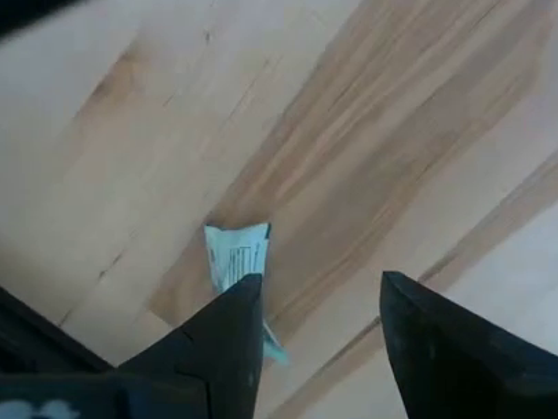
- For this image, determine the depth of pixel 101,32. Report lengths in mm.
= 147
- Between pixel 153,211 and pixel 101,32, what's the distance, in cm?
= 6.2
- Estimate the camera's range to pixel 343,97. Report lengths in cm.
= 15.4
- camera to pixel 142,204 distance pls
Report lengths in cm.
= 16.4
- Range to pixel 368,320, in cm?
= 17.9
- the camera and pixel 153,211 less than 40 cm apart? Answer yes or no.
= yes
